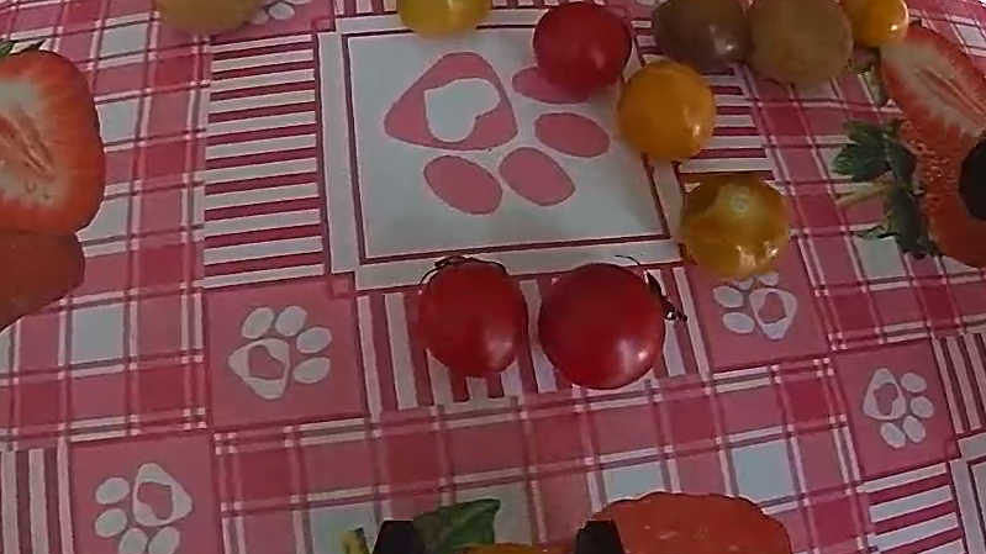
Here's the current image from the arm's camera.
Width-wise, the red cherry tomato at (468, 310) comes in at 1.9 centimeters.
